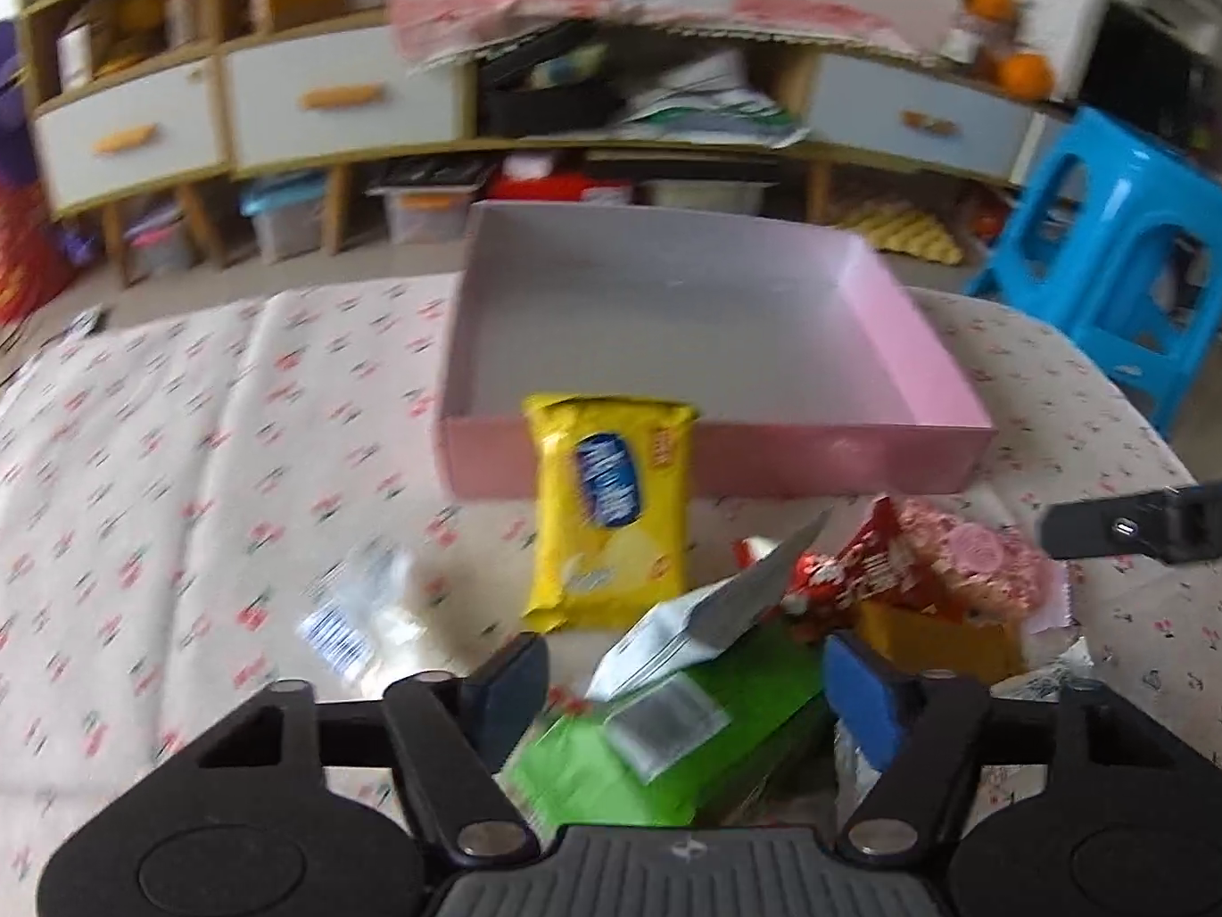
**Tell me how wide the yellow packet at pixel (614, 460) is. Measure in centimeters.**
About 5.2 cm

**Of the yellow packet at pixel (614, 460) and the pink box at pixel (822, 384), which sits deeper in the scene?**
The pink box

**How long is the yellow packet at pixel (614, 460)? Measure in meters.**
About 0.082 m

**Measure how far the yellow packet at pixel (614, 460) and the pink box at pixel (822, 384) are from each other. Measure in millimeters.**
About 178 mm

